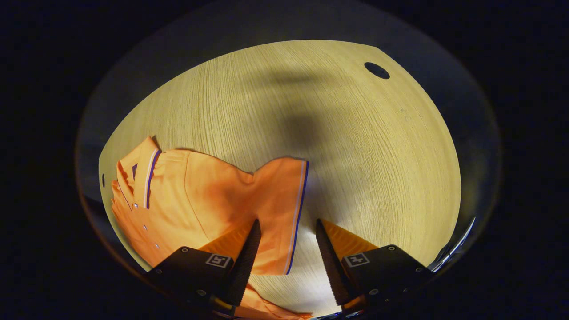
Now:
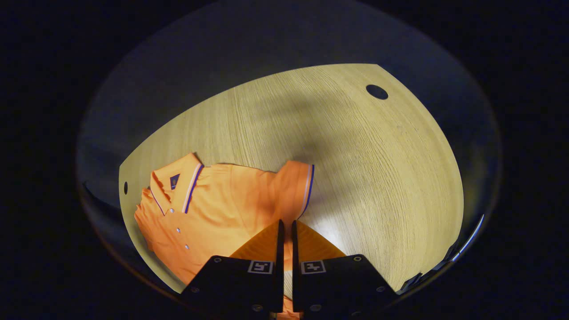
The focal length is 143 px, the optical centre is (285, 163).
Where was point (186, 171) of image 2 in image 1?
[143, 159]
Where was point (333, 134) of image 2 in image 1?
[322, 109]
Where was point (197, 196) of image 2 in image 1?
[155, 189]
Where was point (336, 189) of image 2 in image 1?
[324, 184]
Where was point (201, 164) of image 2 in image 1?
[158, 150]
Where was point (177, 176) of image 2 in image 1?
[136, 165]
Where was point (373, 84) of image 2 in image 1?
[372, 63]
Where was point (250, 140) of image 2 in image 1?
[212, 117]
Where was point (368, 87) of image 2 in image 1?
[366, 64]
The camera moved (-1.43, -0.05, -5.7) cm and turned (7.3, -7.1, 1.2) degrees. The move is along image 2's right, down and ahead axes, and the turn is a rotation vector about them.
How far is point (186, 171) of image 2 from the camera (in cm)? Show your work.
Same point in image 1: (143, 159)
Lens distortion: too large to triangulate
Depth: about 22.0 cm
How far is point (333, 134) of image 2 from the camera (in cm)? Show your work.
Same point in image 1: (322, 109)
Lens distortion: too large to triangulate
Depth: about 21.2 cm
